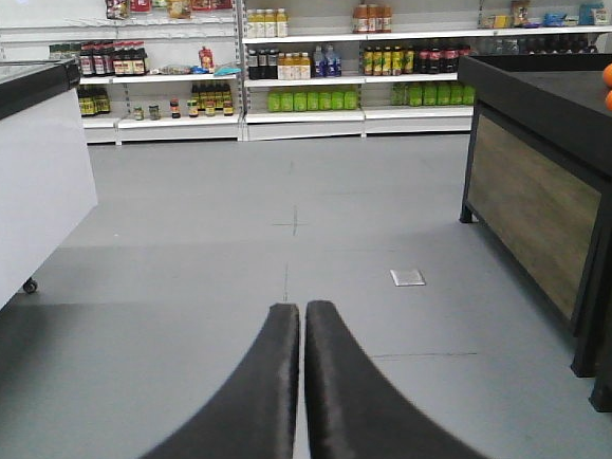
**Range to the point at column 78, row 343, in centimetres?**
167.0

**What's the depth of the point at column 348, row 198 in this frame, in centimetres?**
274.8

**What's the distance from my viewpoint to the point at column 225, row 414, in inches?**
2.9

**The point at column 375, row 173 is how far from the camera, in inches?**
122.0

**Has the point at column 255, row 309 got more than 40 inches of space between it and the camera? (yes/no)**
Yes

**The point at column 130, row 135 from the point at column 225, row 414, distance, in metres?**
4.016

